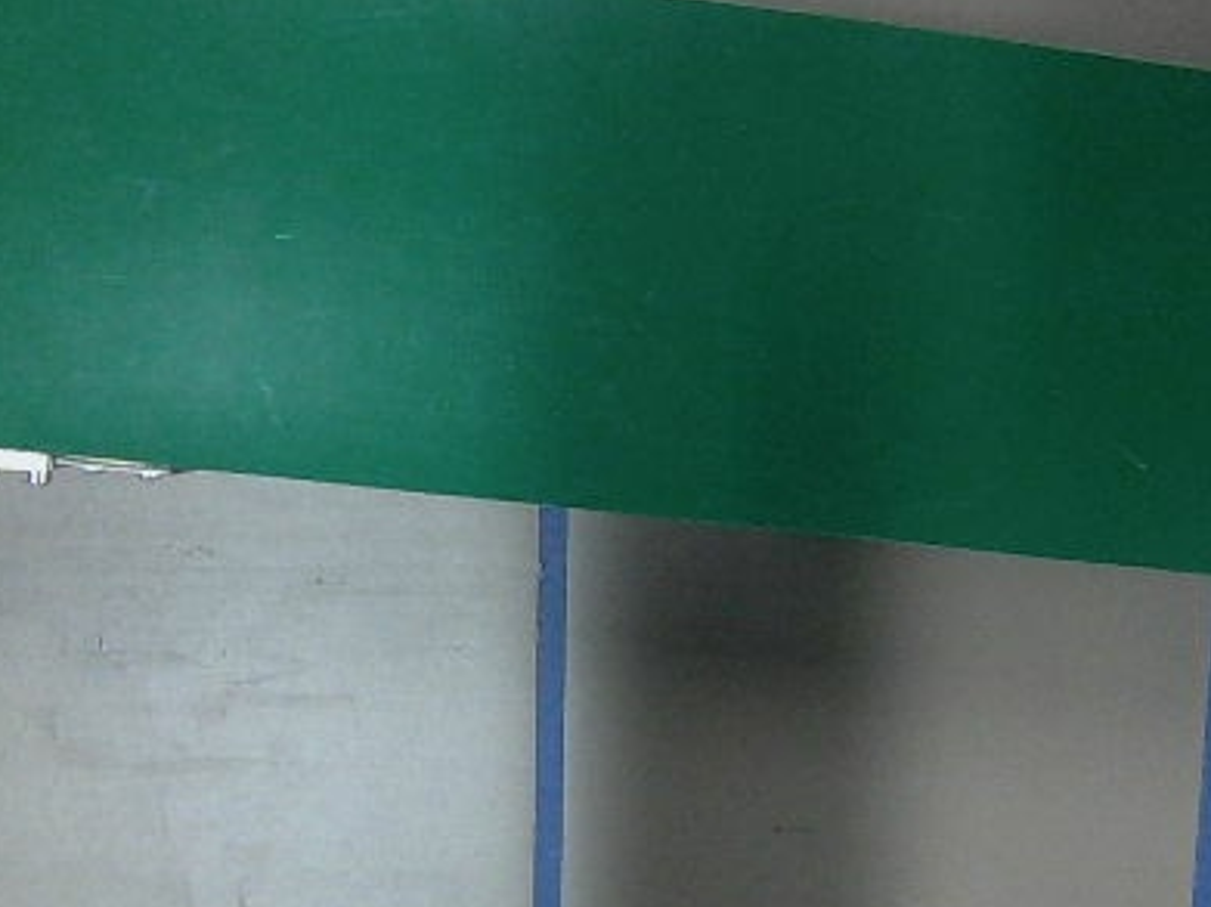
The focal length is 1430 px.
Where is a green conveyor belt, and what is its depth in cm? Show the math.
Position in the image: (165, 196)
Edges: (705, 518), (758, 11)
Size in the image = √((758 − 705)² + (518 − 11)²) = 510 px
Actual size ≈ 14.9 cm
Distance = focal length × actual size ÷ size in the image = 1430 × 14.9 ÷ 510 = 41.8 cm
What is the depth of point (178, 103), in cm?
40.2
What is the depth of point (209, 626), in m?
0.49
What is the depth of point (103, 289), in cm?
40.6
